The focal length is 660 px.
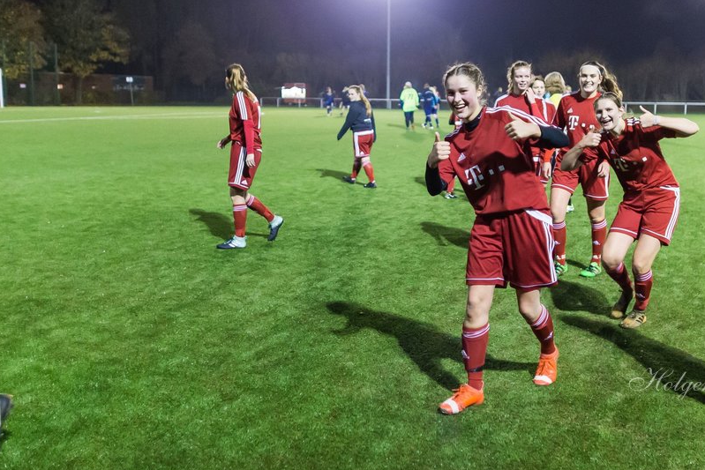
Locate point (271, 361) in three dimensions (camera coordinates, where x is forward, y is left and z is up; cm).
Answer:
(502, 58, -92)

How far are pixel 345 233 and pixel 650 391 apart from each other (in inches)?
216

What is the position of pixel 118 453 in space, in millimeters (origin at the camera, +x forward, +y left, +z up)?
(3815, 1250, -1175)

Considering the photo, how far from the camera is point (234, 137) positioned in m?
8.41

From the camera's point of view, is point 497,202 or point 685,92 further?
point 685,92

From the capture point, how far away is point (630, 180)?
534 centimetres

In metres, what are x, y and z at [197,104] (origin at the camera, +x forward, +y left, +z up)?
(72.19, 16.49, 14.08)

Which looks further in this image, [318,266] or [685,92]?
[685,92]

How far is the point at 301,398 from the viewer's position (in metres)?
4.40

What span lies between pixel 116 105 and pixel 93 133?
43403 mm

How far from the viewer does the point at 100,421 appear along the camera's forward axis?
4.19 meters

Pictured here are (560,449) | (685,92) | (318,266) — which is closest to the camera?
(560,449)

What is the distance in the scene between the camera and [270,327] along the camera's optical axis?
5745 mm

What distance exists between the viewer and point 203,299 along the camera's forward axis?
6.53m

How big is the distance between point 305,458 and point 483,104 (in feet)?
7.61

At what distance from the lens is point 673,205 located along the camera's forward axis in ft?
17.3

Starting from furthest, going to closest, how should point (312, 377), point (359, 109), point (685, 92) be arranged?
point (685, 92), point (359, 109), point (312, 377)

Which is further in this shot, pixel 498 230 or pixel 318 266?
pixel 318 266

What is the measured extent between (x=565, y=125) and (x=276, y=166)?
33.7 feet

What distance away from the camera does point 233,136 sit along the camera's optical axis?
839 cm

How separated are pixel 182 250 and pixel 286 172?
7.21 m

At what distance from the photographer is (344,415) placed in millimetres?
4137

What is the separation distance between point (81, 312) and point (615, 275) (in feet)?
15.3
